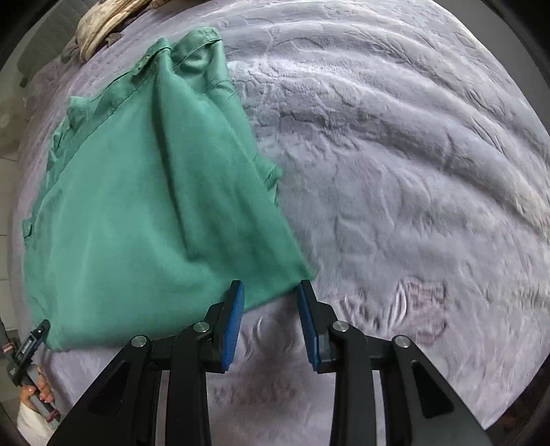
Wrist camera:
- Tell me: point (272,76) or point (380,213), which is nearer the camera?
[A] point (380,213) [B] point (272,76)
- A
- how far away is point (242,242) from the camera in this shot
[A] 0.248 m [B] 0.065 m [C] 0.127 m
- C
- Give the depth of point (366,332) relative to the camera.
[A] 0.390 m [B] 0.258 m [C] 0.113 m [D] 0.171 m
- C
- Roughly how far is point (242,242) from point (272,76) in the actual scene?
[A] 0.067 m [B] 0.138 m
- B
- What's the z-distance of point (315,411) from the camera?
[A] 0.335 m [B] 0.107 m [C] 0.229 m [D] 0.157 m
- B
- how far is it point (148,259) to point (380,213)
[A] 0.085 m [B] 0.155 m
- B
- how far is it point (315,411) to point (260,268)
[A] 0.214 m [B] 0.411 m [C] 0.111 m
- C
